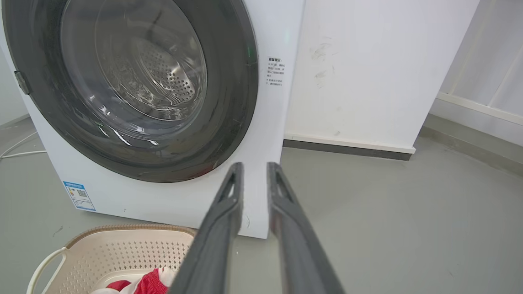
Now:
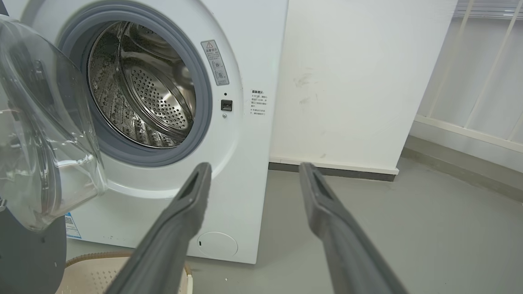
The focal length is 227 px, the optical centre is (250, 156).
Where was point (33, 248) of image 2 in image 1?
moved
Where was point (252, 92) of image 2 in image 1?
[268, 59]
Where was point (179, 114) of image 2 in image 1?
[188, 87]
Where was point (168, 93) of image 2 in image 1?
[177, 66]
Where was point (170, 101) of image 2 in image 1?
[179, 74]
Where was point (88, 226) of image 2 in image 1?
[102, 199]
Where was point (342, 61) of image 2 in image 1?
[363, 30]
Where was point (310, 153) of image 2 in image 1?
[324, 131]
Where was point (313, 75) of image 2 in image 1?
[331, 46]
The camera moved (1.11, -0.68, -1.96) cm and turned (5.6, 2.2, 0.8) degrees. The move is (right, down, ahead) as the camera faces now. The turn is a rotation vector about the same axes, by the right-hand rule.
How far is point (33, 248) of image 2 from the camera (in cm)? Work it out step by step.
In image 1: it moved, so can't triangulate
Depth by eye: about 20.6 cm
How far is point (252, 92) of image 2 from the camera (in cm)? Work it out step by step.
In image 1: (268, 59)
Lens distortion: small
Without the rotation = (268, 59) rotated by (-5.6, -2.2, -0.8) degrees = (258, 84)
Parallax in y = 84 - 92 = -8 px, too small to triangulate
Depth by eye: about 42.1 cm
